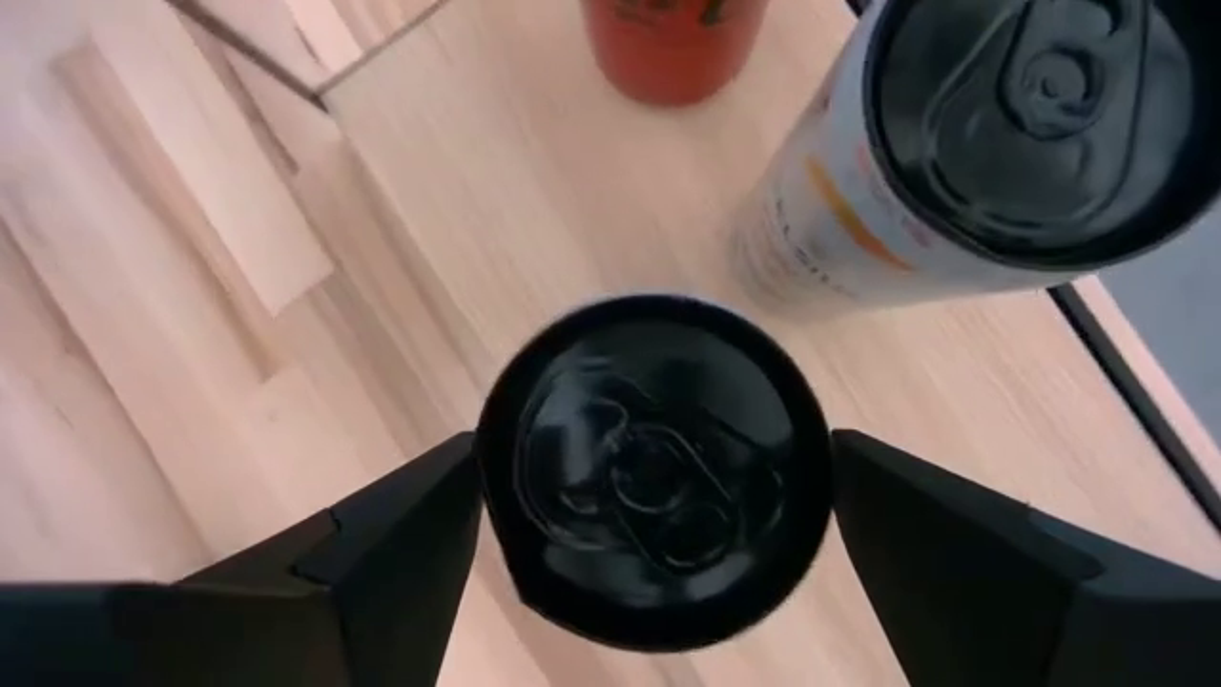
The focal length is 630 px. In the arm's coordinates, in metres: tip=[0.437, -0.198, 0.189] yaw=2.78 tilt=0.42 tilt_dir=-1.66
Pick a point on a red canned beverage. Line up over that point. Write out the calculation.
Red canned beverage: pixel (672, 44)
Spot straight below the gripper: (666, 451)
Offset right in the picture ≈ 0.000 m
Offset up in the picture ≈ 0.113 m
Picture right, in the arm's axes = (cos(yaw), sin(yaw)) = (cos(2.78), sin(2.78)) = (-0.935, 0.354)
Picture up, in the arm's axes = (-sin(yaw), cos(yaw)) = (-0.354, -0.935)
Move = offset right × picture right + offset up × picture up = 0.000 × (-0.935, 0.354) + 0.113 × (-0.354, -0.935) = (-0.040, -0.106) m
Goal = tip + move = (0.437, -0.198) + (-0.040, -0.106) = (0.397, -0.304) m
Length of the move = √((-0.040)² + (-0.106)²) = 0.113 m
Already lined up (within 0.02 m)? 0.113 ≥ 0.02, so no
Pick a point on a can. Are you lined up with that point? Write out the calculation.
Can: pixel (994, 163)
Spot straight below the gripper: (666, 451)
Offset right in the picture ≈ 0.048 m
Offset up in the picture ≈ 0.045 m
Picture right, in the arm's axes = (cos(yaw), sin(yaw)) = (cos(2.78), sin(2.78)) = (-0.935, 0.354)
Picture up, in the arm's axes = (-sin(yaw), cos(yaw)) = (-0.354, -0.935)
Move = offset right × picture right + offset up × picture up = 0.048 × (-0.935, 0.354) + 0.045 × (-0.354, -0.935) = (-0.061, -0.025) m
Goal = tip + move = (0.437, -0.198) + (-0.061, -0.025) = (0.376, -0.223) m
Length of the move = √((-0.061)² + (-0.025)²) = 0.066 m
Lined up (within 0.02 m)? 0.066 ≥ 0.02, so no
